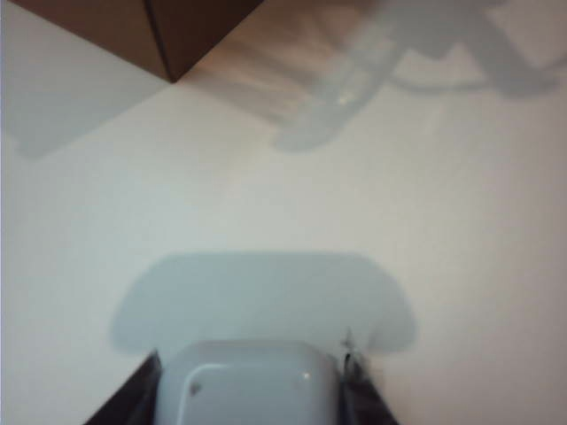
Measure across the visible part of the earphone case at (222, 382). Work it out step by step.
True size ≈ 3.8 cm
Endpoints: (159, 382), (338, 382)
Size in the image = 338 - 159 = 179 px
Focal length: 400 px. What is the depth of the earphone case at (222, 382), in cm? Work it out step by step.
Depth = focal length · true size / size in the image = 400 · 3.8 / 179 = 8.5 cm
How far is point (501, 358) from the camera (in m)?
0.113
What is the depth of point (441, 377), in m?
0.110
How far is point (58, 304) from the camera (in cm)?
11.8
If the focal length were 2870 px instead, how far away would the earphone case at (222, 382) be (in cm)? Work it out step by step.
Depth = focal length · true size / size in the image = 2870 · 3.8 / 179 = 60.9 cm
